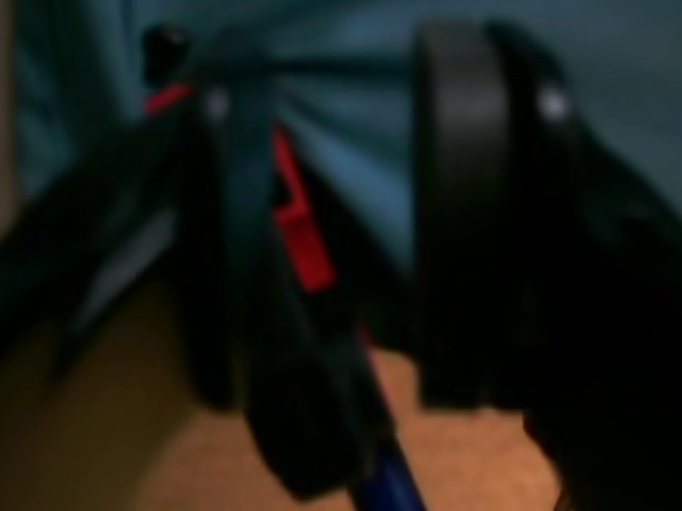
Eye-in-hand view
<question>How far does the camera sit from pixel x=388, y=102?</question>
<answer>That's 21.0 cm.</answer>
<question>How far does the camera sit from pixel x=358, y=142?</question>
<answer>That's 21.1 cm.</answer>
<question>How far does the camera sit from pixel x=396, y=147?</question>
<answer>That's 21.1 cm.</answer>
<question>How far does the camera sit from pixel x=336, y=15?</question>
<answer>That's 20.8 cm.</answer>
